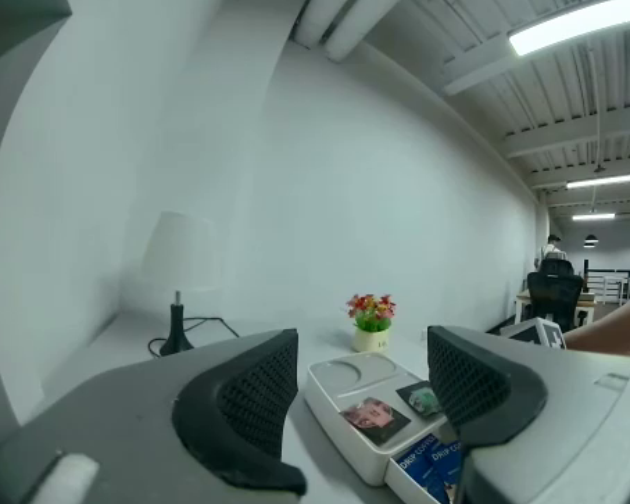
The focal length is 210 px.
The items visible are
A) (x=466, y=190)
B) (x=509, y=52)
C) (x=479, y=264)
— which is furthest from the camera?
(x=479, y=264)

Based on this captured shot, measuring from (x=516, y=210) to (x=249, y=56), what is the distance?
4.063 metres

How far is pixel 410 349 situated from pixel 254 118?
1.109 m

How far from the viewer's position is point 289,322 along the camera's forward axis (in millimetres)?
893

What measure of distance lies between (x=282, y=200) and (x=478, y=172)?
225.9 centimetres

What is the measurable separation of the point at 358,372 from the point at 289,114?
123.9 cm

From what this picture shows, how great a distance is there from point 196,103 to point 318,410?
106.6cm

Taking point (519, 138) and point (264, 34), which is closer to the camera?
point (264, 34)

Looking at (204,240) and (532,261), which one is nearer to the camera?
(204,240)

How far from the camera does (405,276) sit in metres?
1.499

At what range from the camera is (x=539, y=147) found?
157.0 cm

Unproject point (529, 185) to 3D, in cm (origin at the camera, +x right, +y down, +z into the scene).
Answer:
(420.2, -120.4, 266.7)

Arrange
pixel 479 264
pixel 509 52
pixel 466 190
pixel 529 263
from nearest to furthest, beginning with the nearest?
pixel 509 52 < pixel 466 190 < pixel 479 264 < pixel 529 263

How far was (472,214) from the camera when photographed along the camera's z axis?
1829 millimetres

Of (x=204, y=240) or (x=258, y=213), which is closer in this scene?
(x=204, y=240)

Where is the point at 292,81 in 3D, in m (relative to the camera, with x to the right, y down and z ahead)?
(-0.184, -1.009, 1.027)

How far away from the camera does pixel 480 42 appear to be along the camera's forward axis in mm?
881

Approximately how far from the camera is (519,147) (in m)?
1.823

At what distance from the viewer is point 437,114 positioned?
1508 millimetres

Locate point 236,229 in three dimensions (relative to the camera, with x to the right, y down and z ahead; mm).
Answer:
(-391, -103, 1038)

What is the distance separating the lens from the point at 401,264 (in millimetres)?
1471

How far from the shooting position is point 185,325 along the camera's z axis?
0.695m

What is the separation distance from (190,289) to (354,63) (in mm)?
1700
